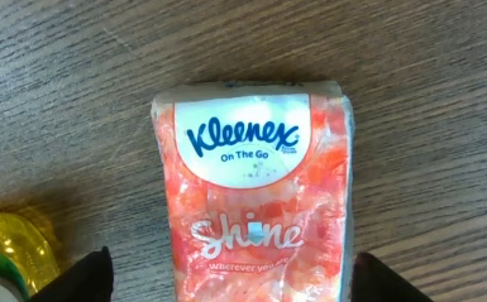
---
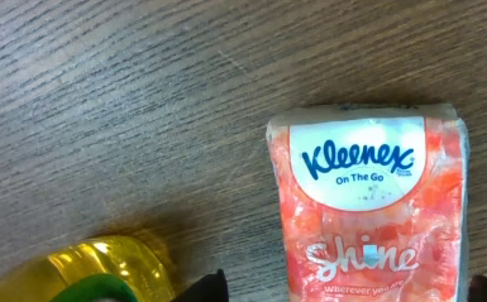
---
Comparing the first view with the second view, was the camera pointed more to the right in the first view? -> yes
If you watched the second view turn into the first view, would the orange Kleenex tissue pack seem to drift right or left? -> left
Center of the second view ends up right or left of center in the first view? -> left
